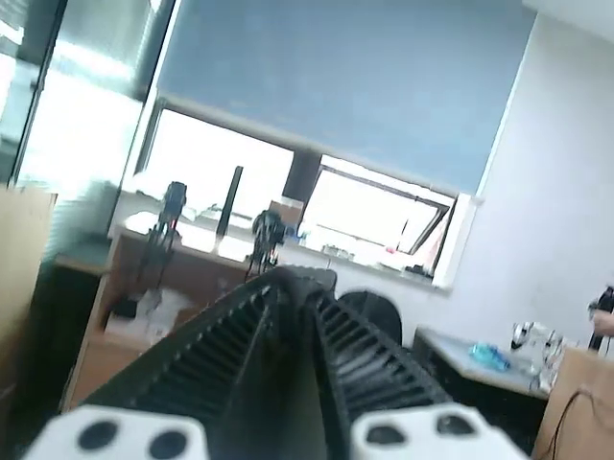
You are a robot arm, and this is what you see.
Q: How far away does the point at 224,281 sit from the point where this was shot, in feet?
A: Approx. 6.3 ft.
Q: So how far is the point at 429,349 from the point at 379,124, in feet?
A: Approx. 4.5 ft.
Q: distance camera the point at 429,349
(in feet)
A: Approx. 8.4 ft.
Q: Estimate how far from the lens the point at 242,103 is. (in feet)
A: Approx. 8.1 ft.
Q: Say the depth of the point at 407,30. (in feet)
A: Approx. 8.2 ft.
